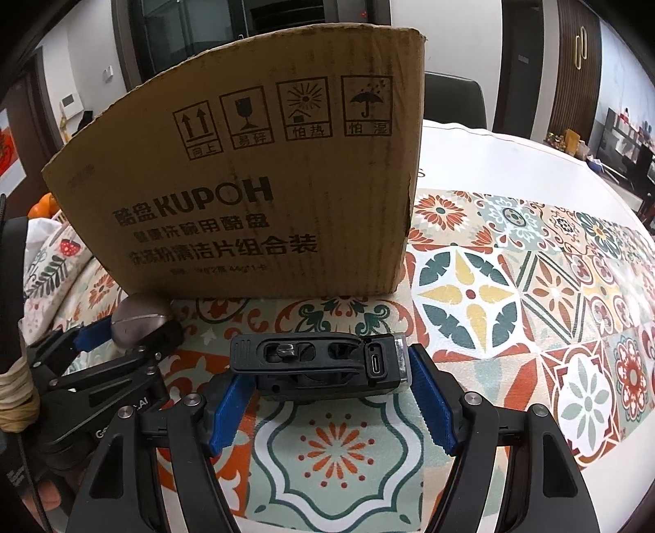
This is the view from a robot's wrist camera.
**Question:** Say which is nearer to the lens: the point at <496, 320> or the point at <163, 114>. Tell me briefly.
**Answer:** The point at <163, 114>.

**Question:** Tell me which of the point at <377, 169> and the point at <342, 237> sits nearer to the lens. Tell me briefly.
**Answer:** Pretty sure it's the point at <377, 169>.

**Question:** What distance separates the point at <496, 320> from the point at <409, 380> (inches)? Tell me briefly.
**Answer:** The distance is about 3.6 inches.

**Question:** depth from camera for the point at <146, 159>
Report lengths in inches. Tell me briefly.
**Answer:** Estimated at 3.2 inches.

**Question:** what depth is the point at <417, 146> at
Report lengths in inches. Tell me briefly.
**Answer:** Looks like 3.3 inches.

**Question:** Q: distance between the point at <163, 114> and the point at <342, 237> (inches)? Tell me briefly.
**Answer:** Close to 3.9 inches.

**Question:** please estimate depth for the point at <409, 380>
Report lengths in inches. Tell me briefly.
**Answer:** It's 4.0 inches away.

**Question:** Tell me the distance between the point at <146, 159> and the point at <417, 146>. Report lengths in inches. Tell me briefly.
**Answer:** They're about 4.5 inches apart.

